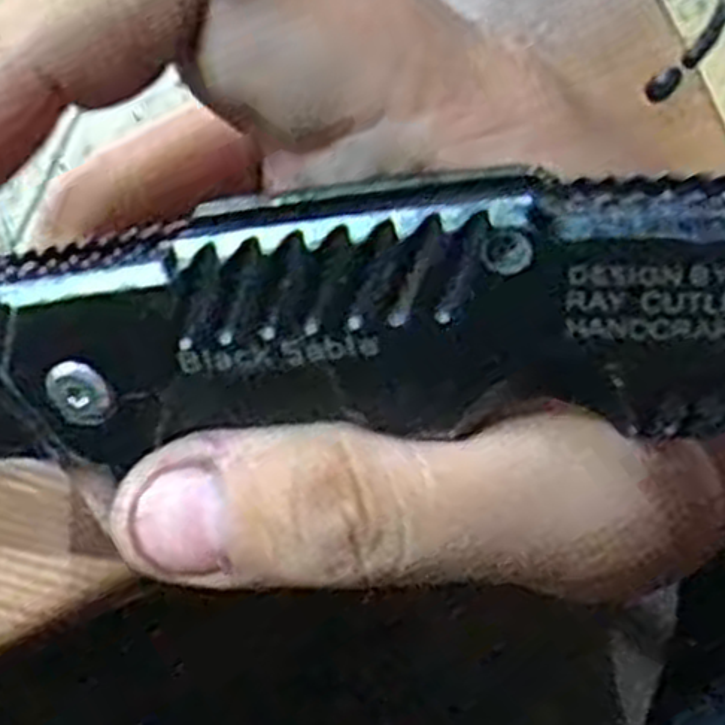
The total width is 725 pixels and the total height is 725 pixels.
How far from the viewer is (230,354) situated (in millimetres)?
124

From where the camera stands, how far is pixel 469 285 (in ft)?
0.374

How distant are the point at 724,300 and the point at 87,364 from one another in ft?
0.224

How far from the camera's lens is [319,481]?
0.123m

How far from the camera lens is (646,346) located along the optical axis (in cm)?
11.4

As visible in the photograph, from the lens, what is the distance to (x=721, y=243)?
0.348ft

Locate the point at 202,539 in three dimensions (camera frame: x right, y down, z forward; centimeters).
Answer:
(-1.8, 1.9, 12.8)

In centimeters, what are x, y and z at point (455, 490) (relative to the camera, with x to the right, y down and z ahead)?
(1.0, 1.3, 12.2)

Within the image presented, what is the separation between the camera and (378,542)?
0.123 m

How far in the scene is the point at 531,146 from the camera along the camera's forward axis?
0.717ft

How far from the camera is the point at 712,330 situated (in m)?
0.112

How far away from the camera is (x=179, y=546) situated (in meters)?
0.129

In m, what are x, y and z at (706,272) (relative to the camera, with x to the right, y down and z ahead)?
(0.032, -0.009, 0.108)
